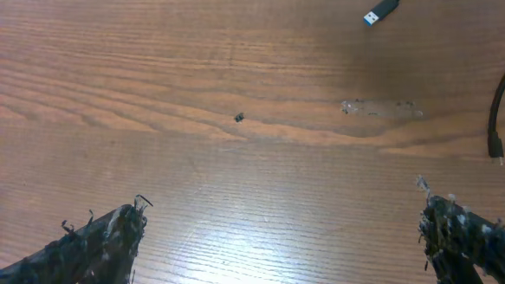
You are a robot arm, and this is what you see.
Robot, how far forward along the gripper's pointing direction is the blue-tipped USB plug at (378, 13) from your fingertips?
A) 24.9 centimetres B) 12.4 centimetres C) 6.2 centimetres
A

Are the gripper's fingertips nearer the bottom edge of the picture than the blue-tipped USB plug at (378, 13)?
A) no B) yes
B

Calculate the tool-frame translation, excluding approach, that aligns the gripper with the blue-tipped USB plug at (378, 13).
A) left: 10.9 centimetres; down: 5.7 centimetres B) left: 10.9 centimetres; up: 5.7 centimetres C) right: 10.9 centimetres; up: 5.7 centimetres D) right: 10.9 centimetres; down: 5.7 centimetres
C

